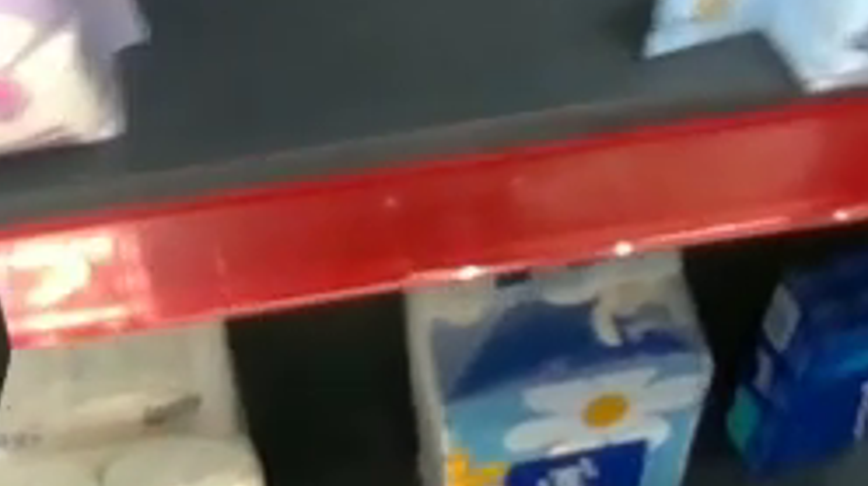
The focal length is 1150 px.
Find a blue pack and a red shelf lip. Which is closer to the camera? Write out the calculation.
Blue pack: at (817, 400), depth ≈ 68.6 cm
Red shelf lip: at (855, 155), depth ≈ 35.6 cm
Depths: 35.6 < 68.6
Answer: red shelf lip
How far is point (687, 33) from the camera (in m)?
0.359
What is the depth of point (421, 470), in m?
0.708
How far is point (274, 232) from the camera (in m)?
0.351
